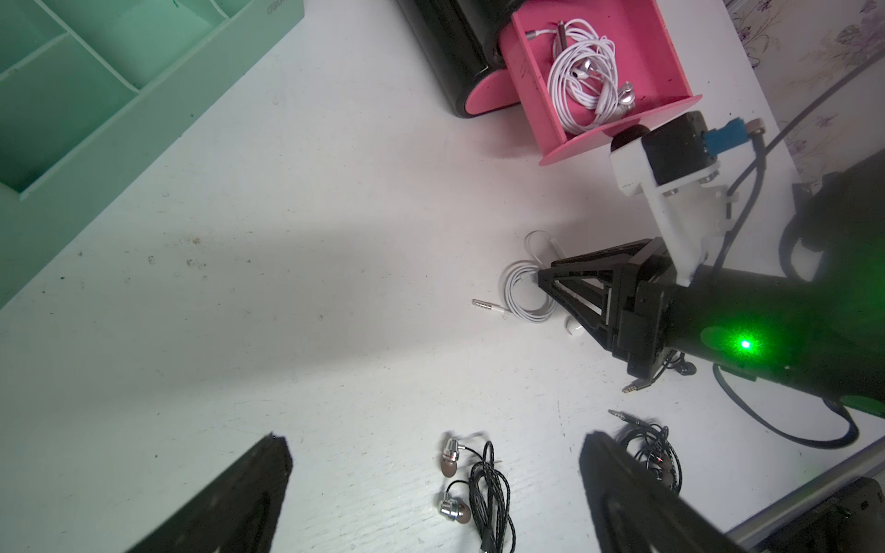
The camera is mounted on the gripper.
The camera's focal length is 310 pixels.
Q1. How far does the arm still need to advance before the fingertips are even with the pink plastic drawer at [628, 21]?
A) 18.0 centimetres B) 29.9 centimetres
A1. B

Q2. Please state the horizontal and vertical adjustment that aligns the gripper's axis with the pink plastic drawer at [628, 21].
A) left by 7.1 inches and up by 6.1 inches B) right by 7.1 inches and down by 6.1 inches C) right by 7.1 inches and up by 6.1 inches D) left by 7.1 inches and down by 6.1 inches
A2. C

